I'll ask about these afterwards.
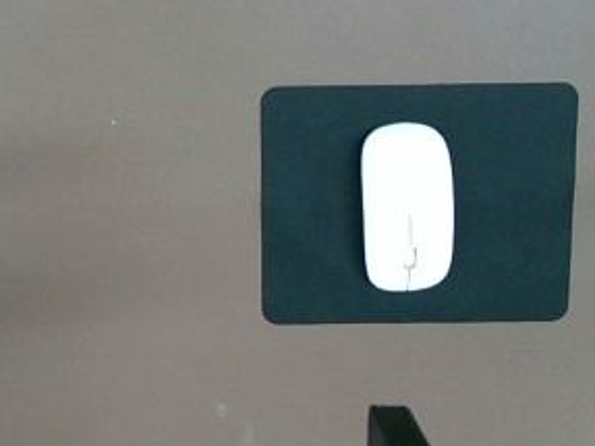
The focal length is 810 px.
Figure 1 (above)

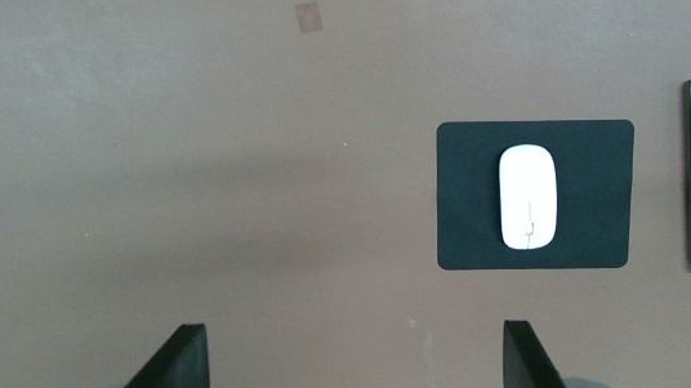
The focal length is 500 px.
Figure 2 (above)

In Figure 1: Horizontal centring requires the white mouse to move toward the left.
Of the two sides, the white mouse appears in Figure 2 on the right.
